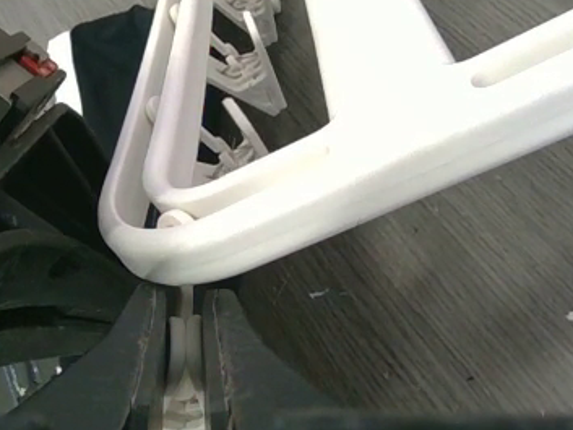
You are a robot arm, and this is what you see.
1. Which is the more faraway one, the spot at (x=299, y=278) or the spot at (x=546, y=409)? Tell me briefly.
Looks like the spot at (x=299, y=278).
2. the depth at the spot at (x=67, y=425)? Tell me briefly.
The spot at (x=67, y=425) sits about 0.07 m away.
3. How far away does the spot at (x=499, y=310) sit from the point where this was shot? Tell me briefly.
0.28 m, roughly.
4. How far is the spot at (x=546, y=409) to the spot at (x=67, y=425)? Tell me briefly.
It's about 0.22 m.
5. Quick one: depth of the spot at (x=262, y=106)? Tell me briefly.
Maybe 0.32 m.
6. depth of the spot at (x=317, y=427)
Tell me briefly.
Looks like 0.04 m.
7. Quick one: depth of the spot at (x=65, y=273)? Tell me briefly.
0.14 m from the camera.
